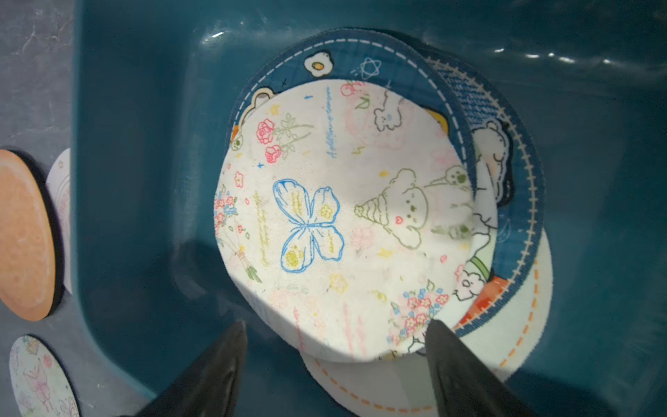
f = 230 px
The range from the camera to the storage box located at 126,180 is 16 centimetres.
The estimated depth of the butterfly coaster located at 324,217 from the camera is 16 centimetres.
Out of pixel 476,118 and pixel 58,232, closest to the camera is pixel 476,118.
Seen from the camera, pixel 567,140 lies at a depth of 12 centimetres.
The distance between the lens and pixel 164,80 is 17 centimetres.
